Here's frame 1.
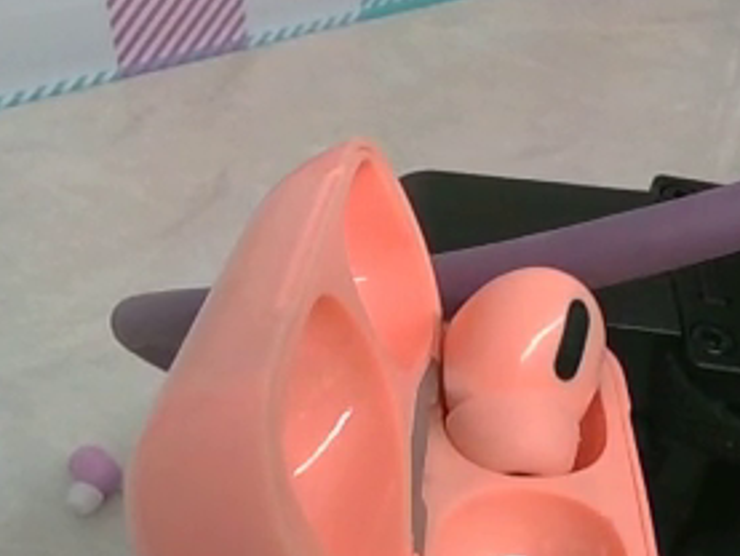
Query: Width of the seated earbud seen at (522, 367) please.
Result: It's about 15 millimeters across.
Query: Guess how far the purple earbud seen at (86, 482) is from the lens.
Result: Depth: 389 millimeters.
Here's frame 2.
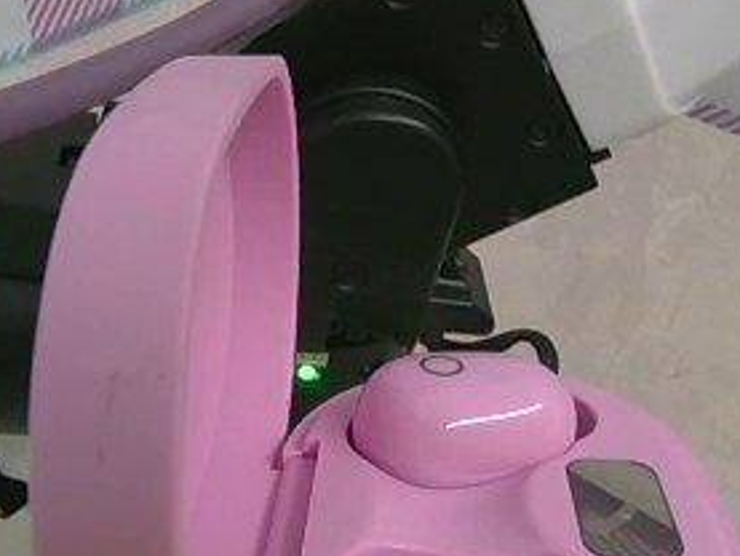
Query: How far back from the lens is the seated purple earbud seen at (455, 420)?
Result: About 94 millimeters.
